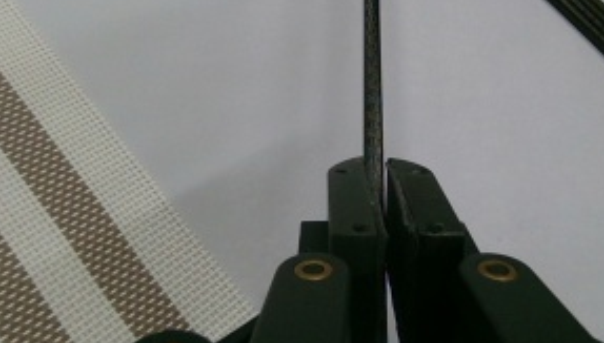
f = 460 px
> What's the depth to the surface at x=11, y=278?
Approx. 0.12 m.
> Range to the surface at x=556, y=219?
Approx. 0.14 m.
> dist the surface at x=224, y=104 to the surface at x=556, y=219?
Approx. 0.11 m.
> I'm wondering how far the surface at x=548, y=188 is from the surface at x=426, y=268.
Approx. 0.10 m.
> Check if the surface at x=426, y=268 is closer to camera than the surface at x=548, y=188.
Yes.
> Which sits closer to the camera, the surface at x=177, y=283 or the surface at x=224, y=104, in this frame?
The surface at x=177, y=283.
